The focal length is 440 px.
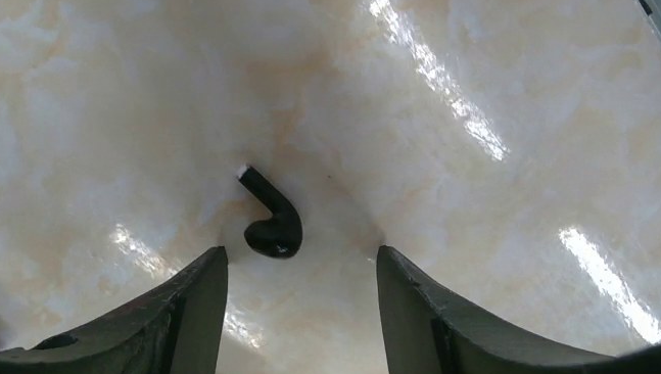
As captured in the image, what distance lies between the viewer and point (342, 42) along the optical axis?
0.414 feet

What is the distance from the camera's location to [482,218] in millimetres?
150

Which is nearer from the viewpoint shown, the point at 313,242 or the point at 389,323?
the point at 389,323

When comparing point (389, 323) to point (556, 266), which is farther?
point (556, 266)

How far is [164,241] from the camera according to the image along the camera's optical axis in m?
0.148

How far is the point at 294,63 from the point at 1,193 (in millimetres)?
104

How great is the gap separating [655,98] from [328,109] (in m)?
0.099

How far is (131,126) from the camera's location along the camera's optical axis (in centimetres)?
13.2

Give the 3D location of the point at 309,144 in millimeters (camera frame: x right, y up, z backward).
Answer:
(-7, 13, -137)

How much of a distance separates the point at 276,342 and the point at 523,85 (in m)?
0.123

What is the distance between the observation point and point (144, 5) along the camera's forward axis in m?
0.120

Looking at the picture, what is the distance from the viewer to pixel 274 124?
5.28 inches

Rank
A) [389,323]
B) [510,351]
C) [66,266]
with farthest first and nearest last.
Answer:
[66,266]
[389,323]
[510,351]

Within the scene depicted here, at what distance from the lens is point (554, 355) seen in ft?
0.216

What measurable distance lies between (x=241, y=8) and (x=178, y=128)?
40 millimetres

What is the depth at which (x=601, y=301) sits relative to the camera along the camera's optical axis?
6.52 inches

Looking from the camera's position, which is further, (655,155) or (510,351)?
(655,155)

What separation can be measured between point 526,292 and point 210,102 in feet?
0.421

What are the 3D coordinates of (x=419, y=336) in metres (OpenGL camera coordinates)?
(0.019, -0.031, -0.093)

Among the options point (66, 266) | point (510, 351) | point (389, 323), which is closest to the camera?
point (510, 351)

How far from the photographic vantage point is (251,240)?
0.460 feet

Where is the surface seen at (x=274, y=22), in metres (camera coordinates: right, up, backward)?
(-0.016, 0.046, -0.123)

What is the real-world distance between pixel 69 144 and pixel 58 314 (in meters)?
0.067
